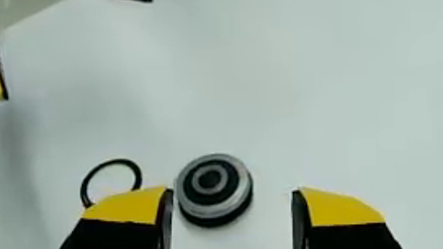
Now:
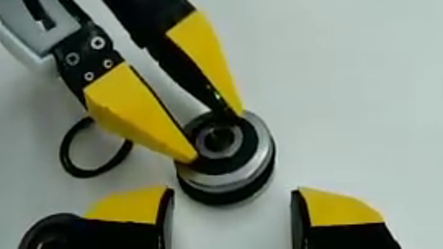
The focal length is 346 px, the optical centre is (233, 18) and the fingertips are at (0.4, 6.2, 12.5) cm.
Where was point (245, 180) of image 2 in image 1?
[231, 207]
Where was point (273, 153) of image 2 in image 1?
[251, 187]
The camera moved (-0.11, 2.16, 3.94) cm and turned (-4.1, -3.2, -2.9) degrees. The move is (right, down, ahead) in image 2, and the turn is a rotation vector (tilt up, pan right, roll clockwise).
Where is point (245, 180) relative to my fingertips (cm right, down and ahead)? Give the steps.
Match in image 1: (231, 207)
Lens distortion: too large to triangulate
Depth by eye ≈ 12.1 cm
Right of the camera ≈ 0.5 cm
Down from the camera ≈ 6.1 cm
From the fingertips = (right, down, depth) − fingertips = (0.5, 6.1, 12.1) − (0.4, 6.2, 12.5) = (0.1, -0.1, -0.4) cm
Between the fingers? yes
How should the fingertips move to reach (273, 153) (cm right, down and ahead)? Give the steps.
Match in image 1: (251, 187)
Lens distortion: too large to triangulate
Depth by eye ≈ 13.4 cm
Right of the camera ≈ 1.6 cm
Down from the camera ≈ 5.5 cm
From the fingertips = (right, down, depth) − fingertips = (1.6, 5.5, 13.4) − (0.4, 6.2, 12.5) = (1.2, -0.7, 0.9) cm
Between the fingers? maybe
